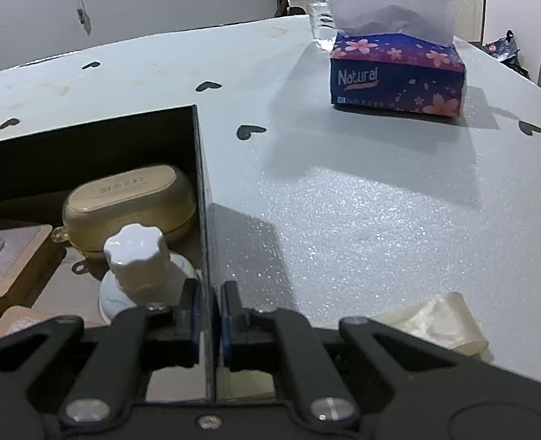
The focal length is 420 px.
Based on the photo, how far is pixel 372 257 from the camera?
219 mm

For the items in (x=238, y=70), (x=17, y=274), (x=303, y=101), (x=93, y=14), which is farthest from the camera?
(x=93, y=14)

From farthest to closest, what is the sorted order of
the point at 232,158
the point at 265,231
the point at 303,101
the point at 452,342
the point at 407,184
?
the point at 303,101, the point at 232,158, the point at 407,184, the point at 265,231, the point at 452,342

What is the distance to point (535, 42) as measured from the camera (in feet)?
4.265

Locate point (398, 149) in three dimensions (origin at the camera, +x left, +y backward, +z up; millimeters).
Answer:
(-96, -299, 50)

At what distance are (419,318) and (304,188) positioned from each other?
0.402ft

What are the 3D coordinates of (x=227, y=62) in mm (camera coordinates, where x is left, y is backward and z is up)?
(49, -467, 185)

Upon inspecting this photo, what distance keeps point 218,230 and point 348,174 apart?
0.098 metres

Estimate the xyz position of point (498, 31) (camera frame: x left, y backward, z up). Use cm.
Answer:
(-103.4, -150.4, 78.7)

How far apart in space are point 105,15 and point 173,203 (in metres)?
1.078

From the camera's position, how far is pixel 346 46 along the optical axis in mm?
324

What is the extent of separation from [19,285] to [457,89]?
1.121 ft

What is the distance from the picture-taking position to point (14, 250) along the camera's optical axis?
0.684 feet

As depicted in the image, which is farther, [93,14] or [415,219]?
[93,14]

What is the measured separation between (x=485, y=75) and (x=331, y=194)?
29.0 cm

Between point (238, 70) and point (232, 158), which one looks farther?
point (238, 70)

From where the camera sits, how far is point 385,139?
0.311m

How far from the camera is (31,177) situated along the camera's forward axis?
228 mm

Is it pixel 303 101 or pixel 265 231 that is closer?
pixel 265 231

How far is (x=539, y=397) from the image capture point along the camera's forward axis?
0.055m

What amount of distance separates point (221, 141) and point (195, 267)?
0.137 metres

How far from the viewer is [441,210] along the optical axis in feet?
0.803

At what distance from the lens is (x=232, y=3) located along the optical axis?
1.081 m
